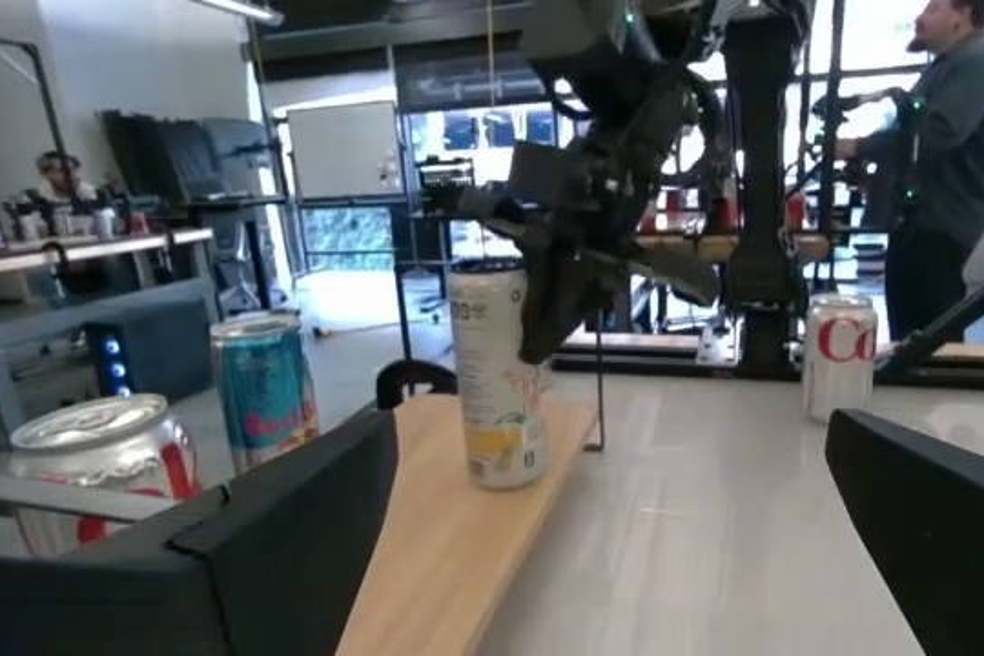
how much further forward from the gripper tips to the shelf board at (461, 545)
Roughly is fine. About 20 cm along the axis.
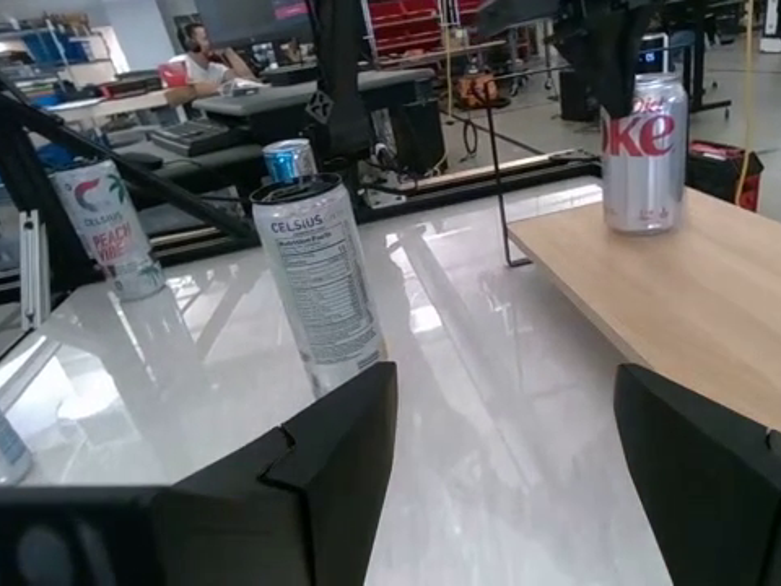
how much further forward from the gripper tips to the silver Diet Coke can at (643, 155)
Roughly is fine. About 34 cm along the axis.
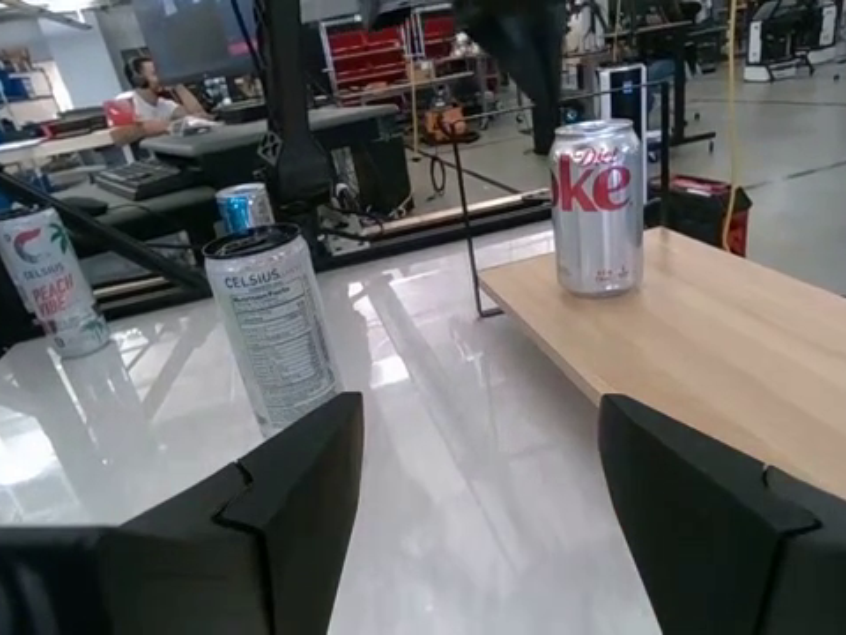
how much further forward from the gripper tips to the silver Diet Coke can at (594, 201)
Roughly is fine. About 32 cm along the axis.
